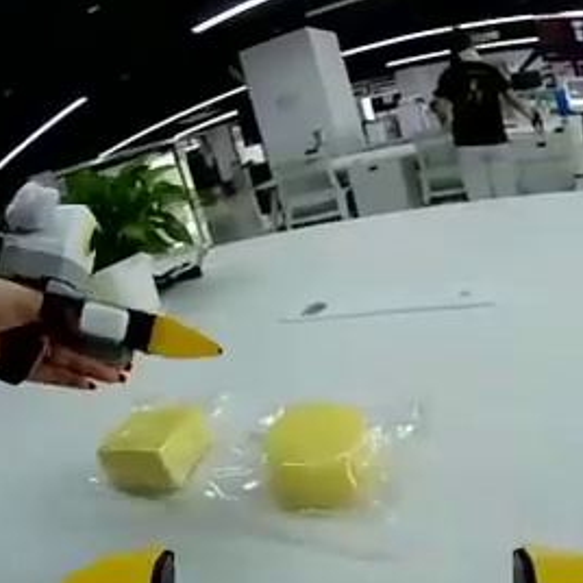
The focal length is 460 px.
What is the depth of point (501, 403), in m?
0.354
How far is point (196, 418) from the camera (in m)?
0.396
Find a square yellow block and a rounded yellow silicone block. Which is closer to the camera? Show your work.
Square yellow block: at (153, 449), depth ≈ 34.9 cm
Rounded yellow silicone block: at (323, 460), depth ≈ 29.5 cm
Depths: 29.5 < 34.9
Closer to the camera: rounded yellow silicone block
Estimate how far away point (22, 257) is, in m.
0.268
